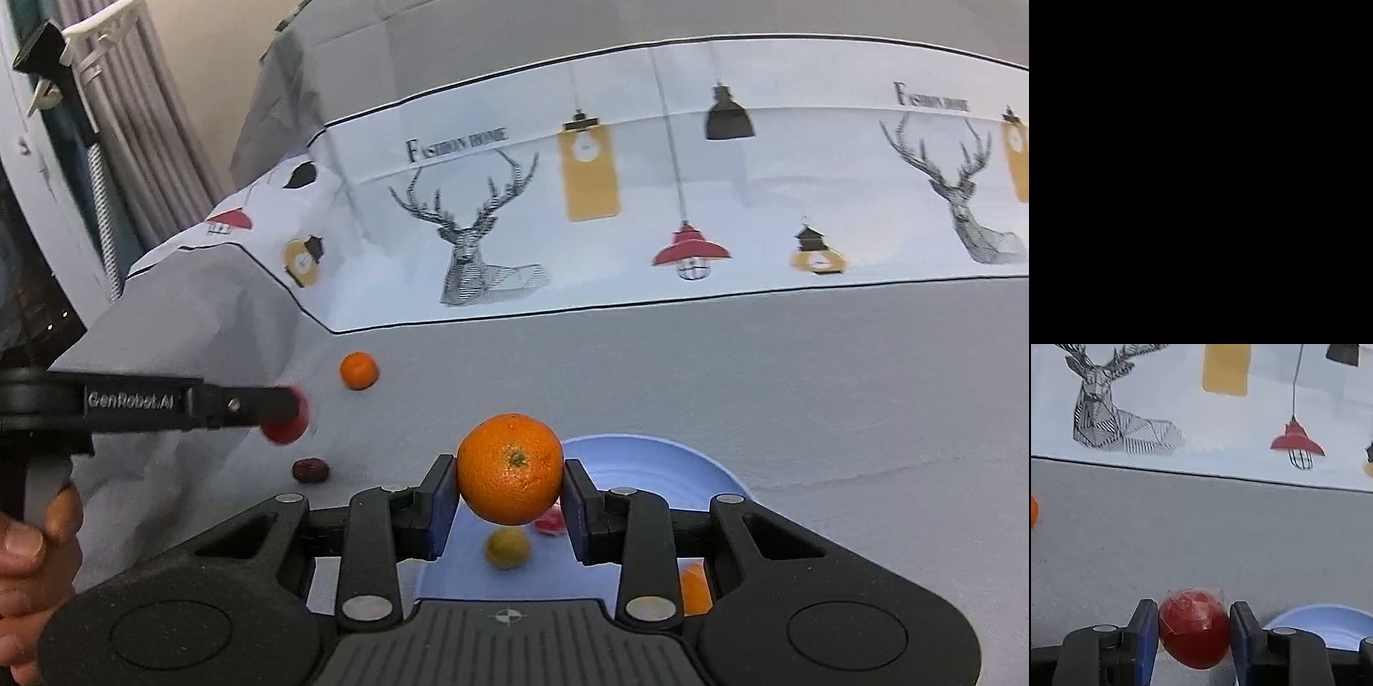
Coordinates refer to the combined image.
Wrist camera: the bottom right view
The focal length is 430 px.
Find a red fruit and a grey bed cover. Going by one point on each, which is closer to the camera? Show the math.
Red fruit: at (1195, 635), depth ≈ 13.4 cm
Grey bed cover: at (1152, 537), depth ≈ 37.3 cm
Compare the depths: 13.4 < 37.3
Closer to the camera: red fruit
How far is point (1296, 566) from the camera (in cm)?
39.7
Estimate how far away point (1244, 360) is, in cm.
51.4
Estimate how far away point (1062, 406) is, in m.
0.448
